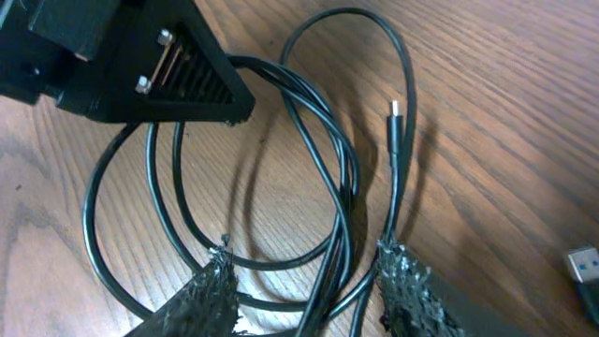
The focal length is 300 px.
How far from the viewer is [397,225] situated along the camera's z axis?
0.552 feet

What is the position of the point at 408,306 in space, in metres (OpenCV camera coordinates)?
(0.024, 0.030, 0.065)

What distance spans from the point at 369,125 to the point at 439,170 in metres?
0.050

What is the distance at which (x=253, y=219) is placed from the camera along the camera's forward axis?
0.190 m

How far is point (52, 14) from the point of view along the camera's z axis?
0.084m

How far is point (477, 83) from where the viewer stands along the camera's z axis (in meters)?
0.189

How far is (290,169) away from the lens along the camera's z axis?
0.197 meters

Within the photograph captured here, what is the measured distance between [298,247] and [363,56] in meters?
0.141

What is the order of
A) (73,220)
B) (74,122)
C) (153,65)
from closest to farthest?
(153,65)
(73,220)
(74,122)

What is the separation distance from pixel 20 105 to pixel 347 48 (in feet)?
1.038

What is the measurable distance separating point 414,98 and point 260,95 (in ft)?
0.353

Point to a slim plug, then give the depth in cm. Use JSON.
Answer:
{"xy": [395, 118], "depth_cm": 17.4}

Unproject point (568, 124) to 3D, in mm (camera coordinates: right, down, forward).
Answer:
(151, -23, 167)

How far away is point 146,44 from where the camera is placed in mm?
115

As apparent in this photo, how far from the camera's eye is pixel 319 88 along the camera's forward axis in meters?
0.216

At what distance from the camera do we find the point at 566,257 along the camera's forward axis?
0.143m

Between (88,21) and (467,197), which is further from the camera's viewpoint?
(467,197)

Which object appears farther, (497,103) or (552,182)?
(497,103)
